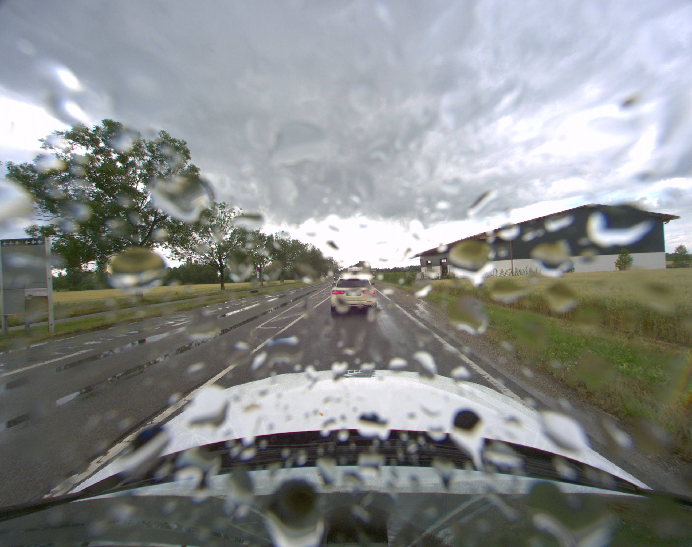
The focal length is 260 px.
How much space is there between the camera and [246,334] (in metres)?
6.87

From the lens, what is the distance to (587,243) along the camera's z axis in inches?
1517

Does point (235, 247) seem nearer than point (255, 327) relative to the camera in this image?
No

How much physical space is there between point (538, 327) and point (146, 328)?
11856 mm

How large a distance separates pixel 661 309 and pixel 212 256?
1351 inches

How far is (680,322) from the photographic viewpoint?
18.7 ft

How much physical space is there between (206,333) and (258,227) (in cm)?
4515

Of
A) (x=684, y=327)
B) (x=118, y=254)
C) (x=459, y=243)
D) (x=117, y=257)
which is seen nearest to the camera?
(x=684, y=327)

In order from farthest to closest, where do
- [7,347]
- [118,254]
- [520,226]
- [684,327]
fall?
[520,226], [118,254], [7,347], [684,327]

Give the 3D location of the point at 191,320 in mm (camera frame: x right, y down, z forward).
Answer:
(-6358, 1896, 10331)

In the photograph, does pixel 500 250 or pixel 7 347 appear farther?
pixel 500 250

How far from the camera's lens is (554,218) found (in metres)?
38.6

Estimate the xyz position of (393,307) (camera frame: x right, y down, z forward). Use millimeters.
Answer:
(1866, 1548, 11342)

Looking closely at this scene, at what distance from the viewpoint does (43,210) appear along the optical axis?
54.9 feet

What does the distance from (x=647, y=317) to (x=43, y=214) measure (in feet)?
96.7

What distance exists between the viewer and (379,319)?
8811mm

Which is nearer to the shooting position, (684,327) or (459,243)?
(684,327)

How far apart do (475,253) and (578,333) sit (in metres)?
49.6

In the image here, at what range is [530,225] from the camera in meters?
38.8

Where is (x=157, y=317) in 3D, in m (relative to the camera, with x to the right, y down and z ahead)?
(-8.96, 2.11, 12.02)

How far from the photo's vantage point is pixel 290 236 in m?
60.9

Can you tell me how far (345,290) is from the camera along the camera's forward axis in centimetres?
951

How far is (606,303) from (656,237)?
49.7 meters
